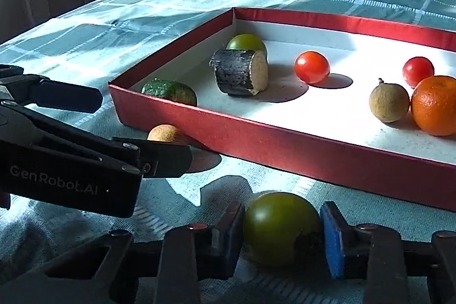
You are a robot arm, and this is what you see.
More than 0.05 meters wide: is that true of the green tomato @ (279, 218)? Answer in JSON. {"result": false}
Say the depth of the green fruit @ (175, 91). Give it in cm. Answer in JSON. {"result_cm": 23.3}
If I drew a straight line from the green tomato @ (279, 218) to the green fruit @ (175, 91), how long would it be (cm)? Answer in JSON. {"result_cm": 13.9}
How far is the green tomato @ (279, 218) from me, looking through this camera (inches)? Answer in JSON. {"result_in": 5.0}
